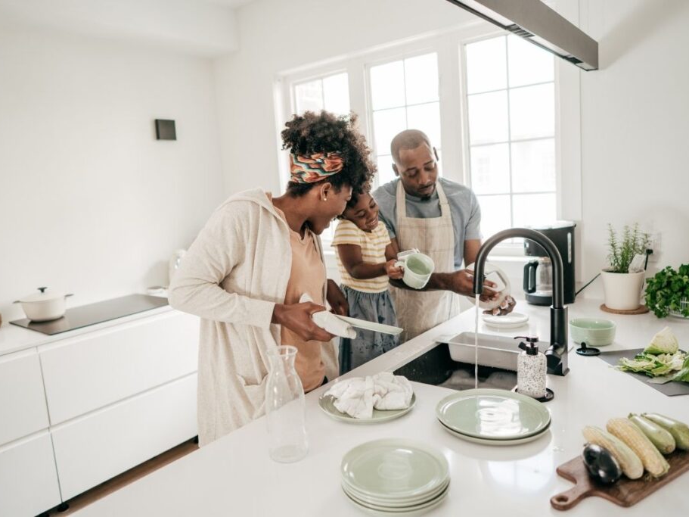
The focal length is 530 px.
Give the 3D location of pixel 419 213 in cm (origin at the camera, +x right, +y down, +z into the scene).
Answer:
(32, -19, 226)

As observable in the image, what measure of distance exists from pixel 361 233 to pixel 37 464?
1.88m

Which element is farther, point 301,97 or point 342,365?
point 301,97

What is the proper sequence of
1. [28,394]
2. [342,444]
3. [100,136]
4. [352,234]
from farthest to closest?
1. [100,136]
2. [28,394]
3. [352,234]
4. [342,444]

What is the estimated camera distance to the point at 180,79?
3.77 m

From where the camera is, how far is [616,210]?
244 centimetres

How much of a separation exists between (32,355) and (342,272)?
1512mm

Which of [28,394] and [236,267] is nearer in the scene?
[236,267]

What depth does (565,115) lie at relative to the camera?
2.52 m

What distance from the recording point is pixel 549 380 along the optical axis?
1.47 meters

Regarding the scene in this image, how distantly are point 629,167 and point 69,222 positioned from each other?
3041mm

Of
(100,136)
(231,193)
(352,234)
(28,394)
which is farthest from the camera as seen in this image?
(231,193)

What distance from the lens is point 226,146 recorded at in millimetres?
4046

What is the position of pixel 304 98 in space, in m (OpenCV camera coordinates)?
(-0.29, -1.13, 3.71)

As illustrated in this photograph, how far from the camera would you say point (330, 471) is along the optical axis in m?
1.05

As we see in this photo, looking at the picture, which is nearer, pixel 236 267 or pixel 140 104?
pixel 236 267

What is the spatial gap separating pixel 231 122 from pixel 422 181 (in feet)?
7.53

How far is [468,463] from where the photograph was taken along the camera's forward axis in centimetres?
106

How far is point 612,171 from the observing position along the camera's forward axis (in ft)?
7.97

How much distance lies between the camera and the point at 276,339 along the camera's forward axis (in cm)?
154

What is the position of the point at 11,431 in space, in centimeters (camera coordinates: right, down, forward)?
(-150, 78, 233)

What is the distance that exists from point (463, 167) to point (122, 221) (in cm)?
220

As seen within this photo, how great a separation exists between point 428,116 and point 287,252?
1.87 m
